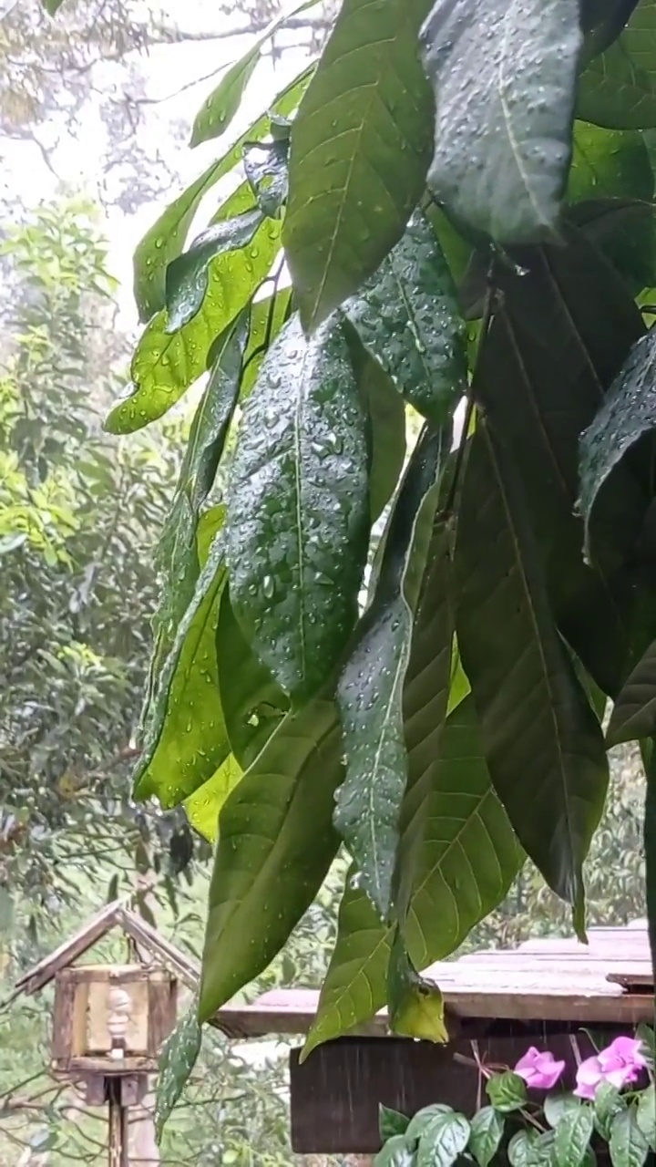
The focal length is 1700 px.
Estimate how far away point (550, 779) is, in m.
1.05
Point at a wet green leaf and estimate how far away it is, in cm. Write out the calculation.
Position in the image: (526, 676)
Edge pixels: (480, 420), (581, 932)
Span in the image = √((581 - 480)² + (932 - 420)²) = 522 px
Actual span ≈ 32.5 cm
Depth = focal length × actual span / span in the image = 1700 × 32.5 / 522 = 105.8 cm
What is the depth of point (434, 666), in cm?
106.3
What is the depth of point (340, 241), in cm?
95.2
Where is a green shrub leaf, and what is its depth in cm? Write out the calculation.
Position in the image: (305, 512)
Edge pixels: (294, 695), (298, 320)
Span in the image = √((298 - 294)² + (695 - 320)²) = 375 px
Actual span ≈ 21.4 cm
Depth = focal length × actual span / span in the image = 1700 × 21.4 / 375 = 97.0 cm
